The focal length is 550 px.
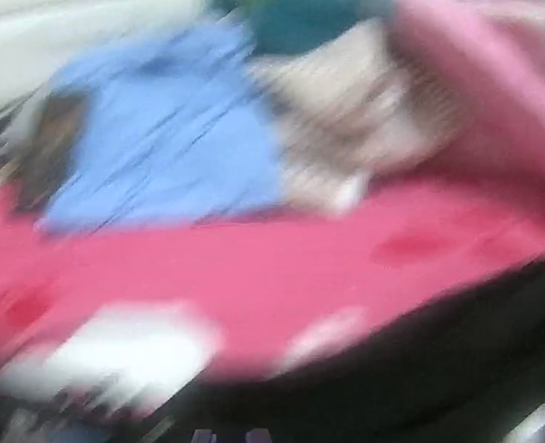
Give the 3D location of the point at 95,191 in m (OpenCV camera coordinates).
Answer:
(-0.158, -0.029, 0.478)

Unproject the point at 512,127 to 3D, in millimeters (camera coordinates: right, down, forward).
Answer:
(229, -96, 493)

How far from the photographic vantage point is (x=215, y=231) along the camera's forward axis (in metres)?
0.43

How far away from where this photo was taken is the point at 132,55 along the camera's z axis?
1.925 feet

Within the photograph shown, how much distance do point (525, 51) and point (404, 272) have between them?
26.4 cm

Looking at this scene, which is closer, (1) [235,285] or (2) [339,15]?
(1) [235,285]

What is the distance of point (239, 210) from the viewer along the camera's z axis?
0.47 m

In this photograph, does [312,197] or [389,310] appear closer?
[389,310]

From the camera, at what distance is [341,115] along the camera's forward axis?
50.8 cm

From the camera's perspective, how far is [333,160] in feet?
1.71

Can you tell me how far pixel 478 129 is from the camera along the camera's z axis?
0.54 metres

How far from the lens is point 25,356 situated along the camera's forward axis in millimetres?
289

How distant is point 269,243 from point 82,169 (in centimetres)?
21.6

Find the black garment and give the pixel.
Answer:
[460, 352]

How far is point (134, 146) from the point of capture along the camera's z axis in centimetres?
52.8

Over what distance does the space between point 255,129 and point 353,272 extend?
21.1 centimetres

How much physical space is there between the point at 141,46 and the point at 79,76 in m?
0.08
